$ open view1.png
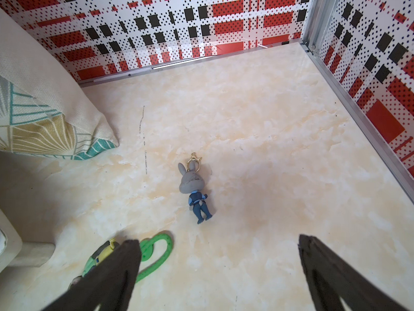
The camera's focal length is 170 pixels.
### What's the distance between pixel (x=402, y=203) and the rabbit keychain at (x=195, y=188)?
I get 26.5 centimetres.

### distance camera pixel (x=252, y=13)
Pixel (x=252, y=13) sits about 38.8 centimetres away.

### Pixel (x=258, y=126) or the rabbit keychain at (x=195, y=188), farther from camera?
It would be pixel (x=258, y=126).

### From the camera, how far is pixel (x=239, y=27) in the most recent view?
Roughly 41.1 centimetres.

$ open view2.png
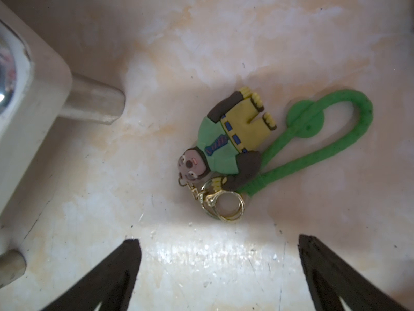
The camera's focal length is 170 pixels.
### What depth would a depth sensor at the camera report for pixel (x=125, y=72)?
Looks like 13.4 centimetres.

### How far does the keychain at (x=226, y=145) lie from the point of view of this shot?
Its depth is about 10.0 centimetres.

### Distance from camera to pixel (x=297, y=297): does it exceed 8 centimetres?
yes

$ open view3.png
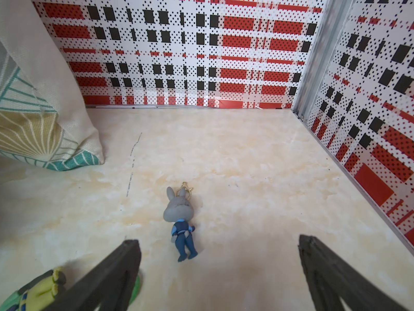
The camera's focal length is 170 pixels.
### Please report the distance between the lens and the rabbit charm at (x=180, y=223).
Somewhere near 19.7 centimetres.

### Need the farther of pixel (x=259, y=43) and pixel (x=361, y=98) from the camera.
Probably pixel (x=259, y=43).

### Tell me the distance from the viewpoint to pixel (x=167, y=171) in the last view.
That's 28.4 centimetres.

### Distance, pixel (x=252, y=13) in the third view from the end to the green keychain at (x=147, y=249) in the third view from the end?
It's about 48.0 centimetres.

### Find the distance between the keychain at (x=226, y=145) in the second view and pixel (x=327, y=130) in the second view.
Around 6.6 centimetres, point to point.

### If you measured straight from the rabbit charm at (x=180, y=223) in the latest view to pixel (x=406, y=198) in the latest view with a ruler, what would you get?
It comes to 34.5 centimetres.

